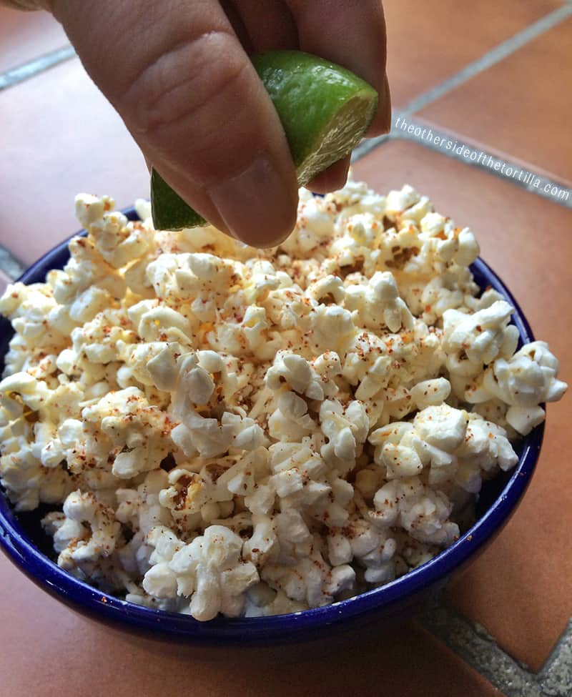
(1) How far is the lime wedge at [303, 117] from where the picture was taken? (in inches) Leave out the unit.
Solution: 7.6
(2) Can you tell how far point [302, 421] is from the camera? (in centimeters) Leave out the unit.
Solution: 22.2
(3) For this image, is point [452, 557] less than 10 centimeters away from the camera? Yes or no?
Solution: no
